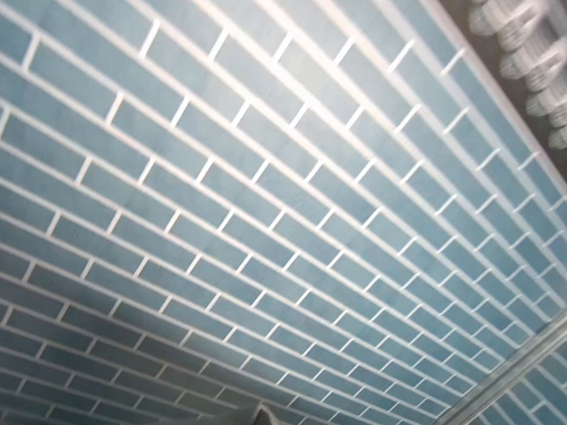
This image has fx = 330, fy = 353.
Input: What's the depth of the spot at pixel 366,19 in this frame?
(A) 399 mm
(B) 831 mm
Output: (A) 399 mm
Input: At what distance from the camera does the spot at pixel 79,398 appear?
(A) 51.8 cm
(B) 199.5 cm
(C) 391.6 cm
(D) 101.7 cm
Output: (A) 51.8 cm
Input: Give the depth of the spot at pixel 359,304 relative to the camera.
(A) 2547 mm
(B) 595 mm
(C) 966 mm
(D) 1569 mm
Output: (B) 595 mm
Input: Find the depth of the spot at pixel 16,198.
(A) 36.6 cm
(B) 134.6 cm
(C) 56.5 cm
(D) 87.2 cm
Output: (A) 36.6 cm
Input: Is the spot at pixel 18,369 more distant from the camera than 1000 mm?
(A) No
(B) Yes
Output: (A) No
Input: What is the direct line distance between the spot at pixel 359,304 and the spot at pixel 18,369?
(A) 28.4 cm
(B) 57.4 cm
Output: (B) 57.4 cm
